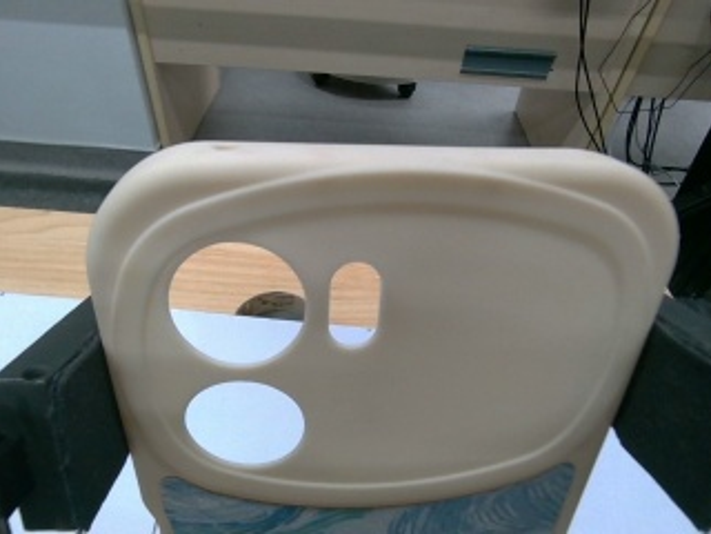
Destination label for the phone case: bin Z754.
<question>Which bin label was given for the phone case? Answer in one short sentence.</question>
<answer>The phone case goes to bin Z754.</answer>
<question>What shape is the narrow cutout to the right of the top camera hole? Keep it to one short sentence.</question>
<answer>It's an upright pill-shaped slot with rounded ends.</answer>
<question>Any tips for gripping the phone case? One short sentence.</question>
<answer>Hold it by its side edges with light force so the thin plastic doesn't bend.</answer>
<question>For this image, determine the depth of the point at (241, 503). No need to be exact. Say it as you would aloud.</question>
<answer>Eight centimetres</answer>
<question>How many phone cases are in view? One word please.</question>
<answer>One</answer>
